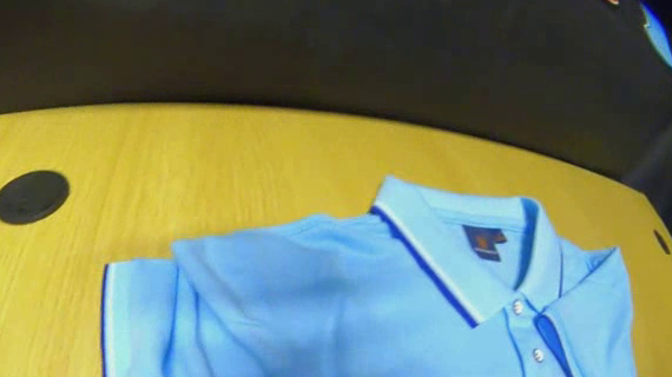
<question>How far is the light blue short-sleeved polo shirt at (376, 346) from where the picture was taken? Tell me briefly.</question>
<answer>The light blue short-sleeved polo shirt at (376, 346) sits about 0.170 m away.</answer>
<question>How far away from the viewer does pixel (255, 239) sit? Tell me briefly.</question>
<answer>About 0.196 m.</answer>
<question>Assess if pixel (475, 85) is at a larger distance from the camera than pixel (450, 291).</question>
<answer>yes</answer>
